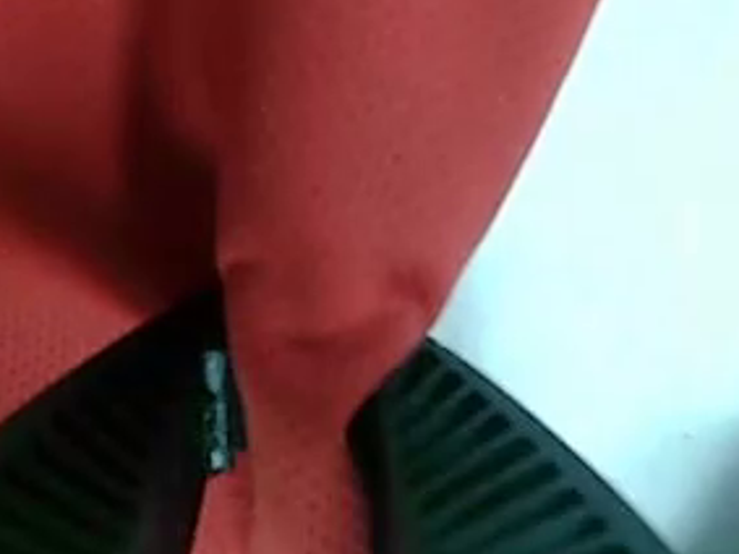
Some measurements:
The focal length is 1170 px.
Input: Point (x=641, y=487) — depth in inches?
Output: 6.2
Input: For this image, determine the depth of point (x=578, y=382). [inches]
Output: 5.9
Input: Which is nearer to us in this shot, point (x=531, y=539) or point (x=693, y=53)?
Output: point (x=531, y=539)
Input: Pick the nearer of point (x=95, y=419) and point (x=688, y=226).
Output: point (x=95, y=419)
